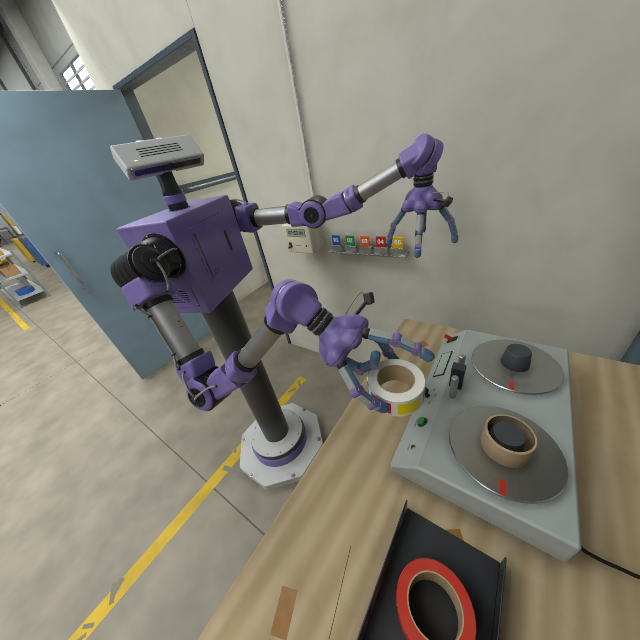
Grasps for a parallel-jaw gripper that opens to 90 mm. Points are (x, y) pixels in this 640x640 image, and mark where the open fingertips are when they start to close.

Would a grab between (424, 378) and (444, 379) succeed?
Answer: No

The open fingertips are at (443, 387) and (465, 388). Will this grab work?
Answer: Yes

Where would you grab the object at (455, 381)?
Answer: [[443, 385], [464, 387]]

